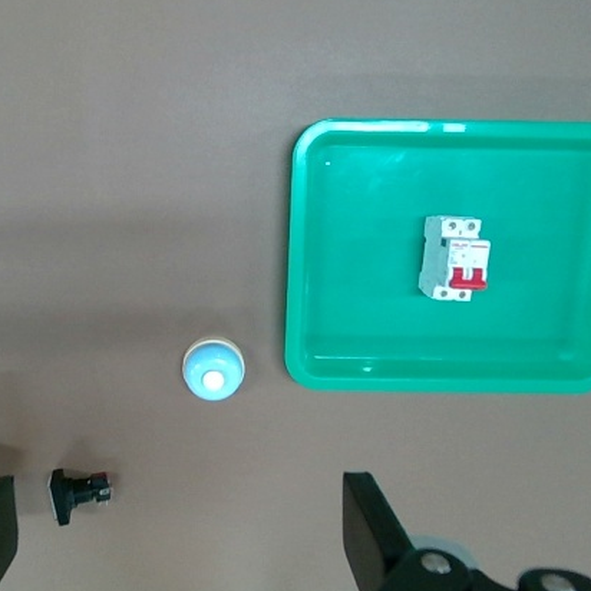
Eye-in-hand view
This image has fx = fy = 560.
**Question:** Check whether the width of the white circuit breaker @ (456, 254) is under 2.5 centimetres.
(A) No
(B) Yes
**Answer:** A

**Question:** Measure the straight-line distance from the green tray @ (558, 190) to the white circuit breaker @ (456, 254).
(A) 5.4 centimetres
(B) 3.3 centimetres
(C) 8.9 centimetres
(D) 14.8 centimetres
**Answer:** D

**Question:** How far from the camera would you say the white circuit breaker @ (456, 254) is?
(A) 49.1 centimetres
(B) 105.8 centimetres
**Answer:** A

